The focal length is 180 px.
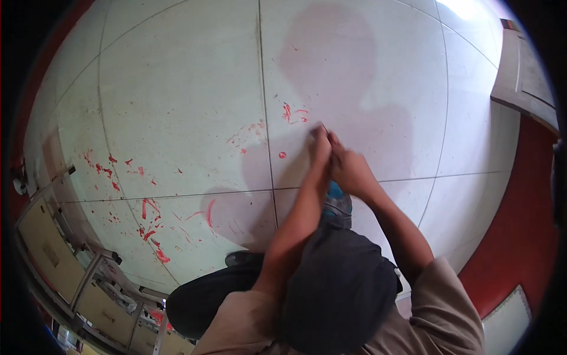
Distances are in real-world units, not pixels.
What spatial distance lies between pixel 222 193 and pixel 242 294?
32.0cm

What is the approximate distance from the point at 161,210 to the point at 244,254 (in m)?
0.352

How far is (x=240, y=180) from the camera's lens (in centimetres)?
49.7

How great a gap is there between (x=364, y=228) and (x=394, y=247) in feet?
1.039

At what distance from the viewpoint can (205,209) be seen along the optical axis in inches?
21.35

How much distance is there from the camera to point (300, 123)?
43.1cm

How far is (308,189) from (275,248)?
0.135 metres

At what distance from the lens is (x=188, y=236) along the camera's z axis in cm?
60.2

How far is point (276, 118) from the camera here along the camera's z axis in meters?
0.423

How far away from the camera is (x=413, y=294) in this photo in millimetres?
229

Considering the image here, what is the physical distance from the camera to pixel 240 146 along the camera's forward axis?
452 millimetres

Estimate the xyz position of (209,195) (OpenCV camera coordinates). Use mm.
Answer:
(-241, 31, 519)

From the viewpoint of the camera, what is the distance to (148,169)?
464 millimetres

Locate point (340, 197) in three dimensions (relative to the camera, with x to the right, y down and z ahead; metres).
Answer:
(0.142, 0.033, 0.487)

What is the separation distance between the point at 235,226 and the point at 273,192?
0.186 meters

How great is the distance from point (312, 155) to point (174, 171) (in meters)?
0.407

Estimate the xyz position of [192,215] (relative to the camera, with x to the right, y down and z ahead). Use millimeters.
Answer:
(-327, 103, 552)

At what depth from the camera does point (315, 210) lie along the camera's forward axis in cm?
36.1
